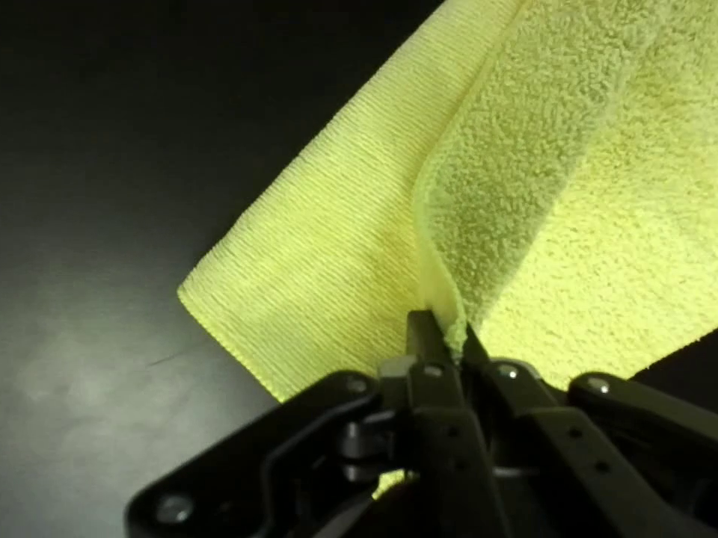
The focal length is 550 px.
From the camera's viewpoint, the closer of the surface at (677,26) and the surface at (535,472) is the surface at (535,472).
distance from the surface at (91,25) to the surface at (274,148) is roughly 0.080 m
Between the surface at (274,148) and the surface at (224,427), the one that lies farther from the camera is the surface at (224,427).
